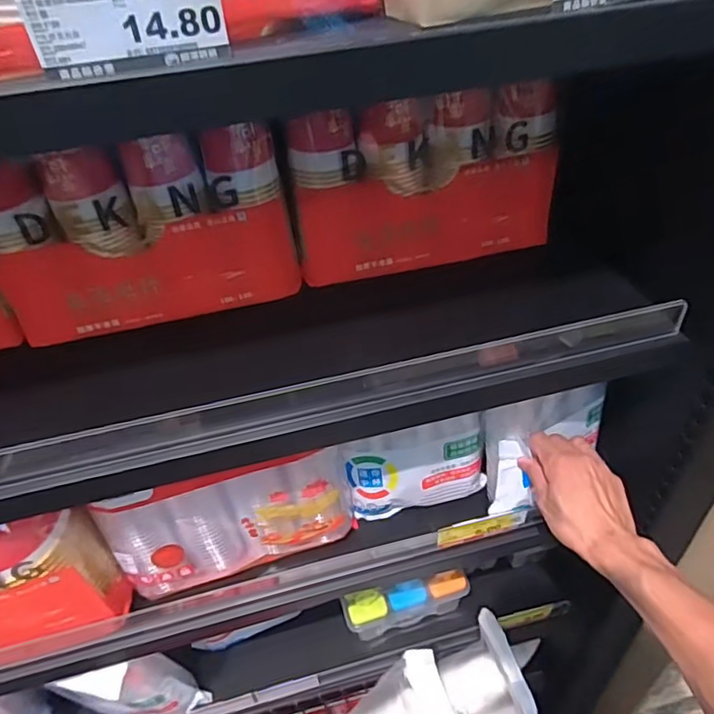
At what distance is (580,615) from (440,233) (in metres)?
0.950

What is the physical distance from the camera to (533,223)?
2.040 feet

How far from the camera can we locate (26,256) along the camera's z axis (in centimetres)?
50.4

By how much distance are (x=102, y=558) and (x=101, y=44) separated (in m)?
0.496

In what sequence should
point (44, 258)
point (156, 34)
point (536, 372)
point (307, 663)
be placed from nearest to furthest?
point (156, 34) < point (44, 258) < point (536, 372) < point (307, 663)

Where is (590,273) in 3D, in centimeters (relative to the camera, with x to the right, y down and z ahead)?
(25.2, -9.0, 60.2)

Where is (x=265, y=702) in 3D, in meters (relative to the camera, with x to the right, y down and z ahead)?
(-0.128, 0.487, 0.789)

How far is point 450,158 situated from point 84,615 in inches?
23.34

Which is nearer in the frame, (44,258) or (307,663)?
(44,258)

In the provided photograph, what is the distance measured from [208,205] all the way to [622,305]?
416mm

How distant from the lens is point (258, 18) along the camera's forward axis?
315mm

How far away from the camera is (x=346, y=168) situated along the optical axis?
531mm

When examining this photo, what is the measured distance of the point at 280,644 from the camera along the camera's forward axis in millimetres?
870

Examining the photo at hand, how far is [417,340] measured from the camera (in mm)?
631

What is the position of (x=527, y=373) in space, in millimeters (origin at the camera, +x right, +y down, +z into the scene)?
(180, 17, 591)

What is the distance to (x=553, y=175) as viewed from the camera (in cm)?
59.7

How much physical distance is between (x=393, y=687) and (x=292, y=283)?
21.02 inches

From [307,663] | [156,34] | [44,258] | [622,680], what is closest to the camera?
[156,34]

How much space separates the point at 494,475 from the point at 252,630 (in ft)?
1.620

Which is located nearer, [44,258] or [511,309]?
[44,258]

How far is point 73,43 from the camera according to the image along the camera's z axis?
10.66 inches

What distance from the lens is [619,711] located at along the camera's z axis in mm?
1113

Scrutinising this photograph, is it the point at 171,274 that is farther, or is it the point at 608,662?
the point at 608,662
